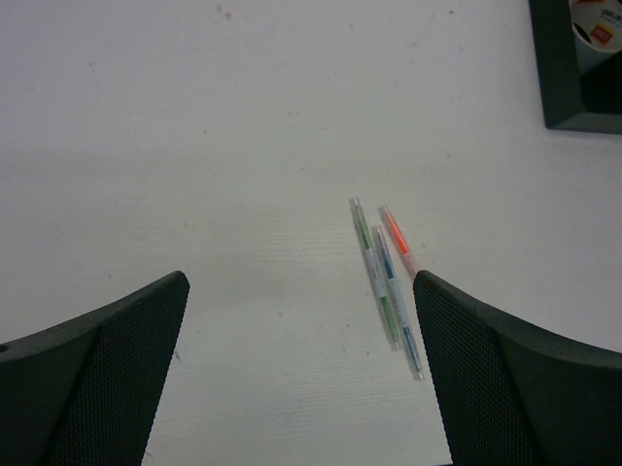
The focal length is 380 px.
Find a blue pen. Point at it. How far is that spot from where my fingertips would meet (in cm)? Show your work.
Where the fingertips would meet: at (296, 298), depth ≈ 14.8 cm
Blue pen: at (379, 237), depth ≈ 37.5 cm
Forward = object depth - fingertip depth = 37.5 - 14.8 = 22.7 cm
Right of the fingertips ≈ 7.0 cm
Down from the fingertips ≈ -2.3 cm
Total distance = sqrt(forward^2 + right^2 + down^2) = sqrt(22.7^2 + 7.0^2 + (-2.3)^2) = 23.9 cm
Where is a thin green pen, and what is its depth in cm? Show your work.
Location: (376, 277)
Edges: (352, 198), (399, 349)
Span in pixels = sqrt((399 - 352)^2 + (349 - 198)^2) = 158 px
Physical span ≈ 15.3 cm
Distance = focal length * physical span / span in pixels = 380 * 15.3 / 158 = 36.8 cm
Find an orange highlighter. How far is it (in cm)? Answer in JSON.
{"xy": [409, 261], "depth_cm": 37.3}
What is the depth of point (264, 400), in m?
0.331
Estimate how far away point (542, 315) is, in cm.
39.4
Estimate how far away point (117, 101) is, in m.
0.352
